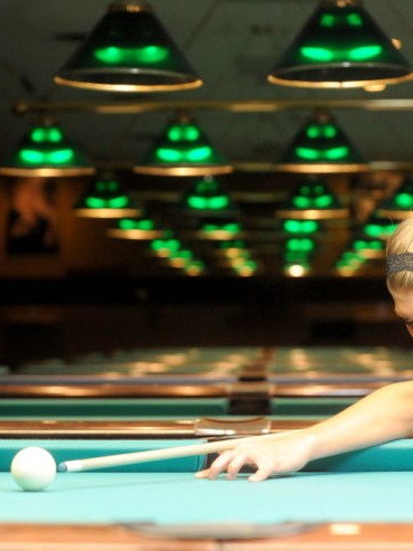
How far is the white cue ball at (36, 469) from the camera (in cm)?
219.5
